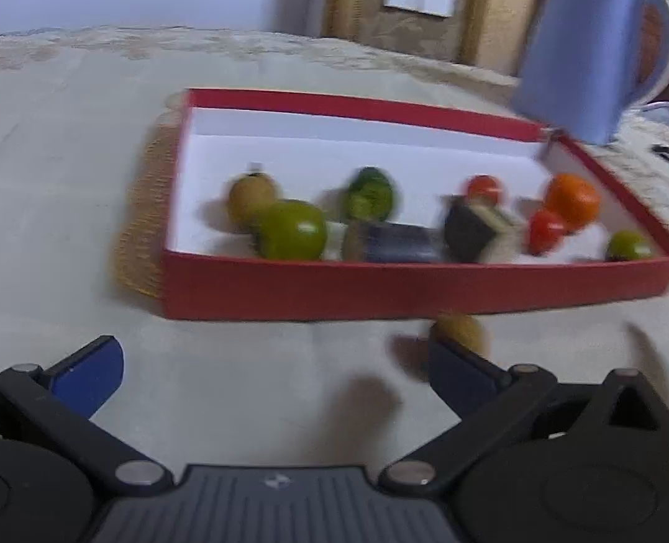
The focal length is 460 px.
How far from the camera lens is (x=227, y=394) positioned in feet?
0.52

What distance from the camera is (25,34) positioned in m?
0.52

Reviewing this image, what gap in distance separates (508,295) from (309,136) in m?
0.19

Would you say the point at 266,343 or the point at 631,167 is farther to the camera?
the point at 631,167

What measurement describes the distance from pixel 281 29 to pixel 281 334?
92.3 cm

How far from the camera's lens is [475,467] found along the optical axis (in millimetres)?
65

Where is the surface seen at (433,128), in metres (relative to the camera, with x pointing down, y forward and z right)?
(-0.112, 0.353, 0.081)

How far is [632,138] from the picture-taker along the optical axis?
0.60m

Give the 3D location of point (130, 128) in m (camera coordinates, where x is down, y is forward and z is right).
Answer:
(-0.106, 0.310, -0.151)

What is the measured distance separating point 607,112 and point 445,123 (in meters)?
0.30

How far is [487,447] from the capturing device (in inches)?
2.82

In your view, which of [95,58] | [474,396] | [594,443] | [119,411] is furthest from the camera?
[95,58]

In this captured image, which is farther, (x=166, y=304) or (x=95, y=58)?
(x=95, y=58)

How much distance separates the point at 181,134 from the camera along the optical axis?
239 millimetres

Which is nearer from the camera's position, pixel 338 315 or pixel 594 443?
pixel 594 443

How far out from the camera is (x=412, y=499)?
0.06m

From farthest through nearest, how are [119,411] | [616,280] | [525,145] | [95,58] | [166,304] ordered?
1. [95,58]
2. [525,145]
3. [616,280]
4. [166,304]
5. [119,411]

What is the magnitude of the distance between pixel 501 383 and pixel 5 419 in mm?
110

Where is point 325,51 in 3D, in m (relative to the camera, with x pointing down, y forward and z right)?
(-0.303, 0.591, -0.007)

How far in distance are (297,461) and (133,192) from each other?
181mm

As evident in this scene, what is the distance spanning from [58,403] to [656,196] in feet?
1.77

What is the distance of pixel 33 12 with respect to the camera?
68.2 centimetres

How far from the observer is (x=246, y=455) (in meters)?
0.14
